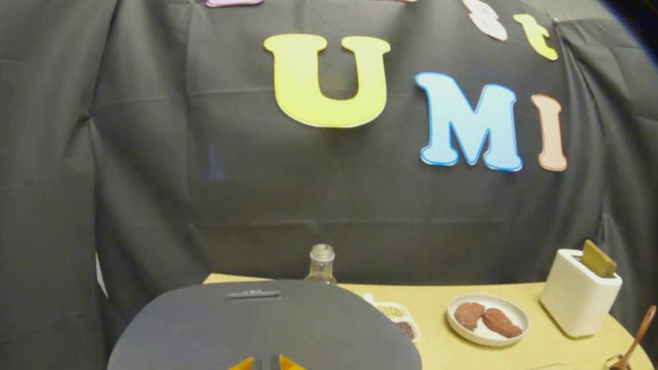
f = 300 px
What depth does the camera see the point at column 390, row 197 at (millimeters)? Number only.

786

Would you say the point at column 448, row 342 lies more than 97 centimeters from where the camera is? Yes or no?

no

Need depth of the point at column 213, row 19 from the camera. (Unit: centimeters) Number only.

69.8

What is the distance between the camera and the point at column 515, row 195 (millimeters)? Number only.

825

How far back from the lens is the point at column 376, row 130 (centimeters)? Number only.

76.0

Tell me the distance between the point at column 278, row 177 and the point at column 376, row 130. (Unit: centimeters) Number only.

29.4

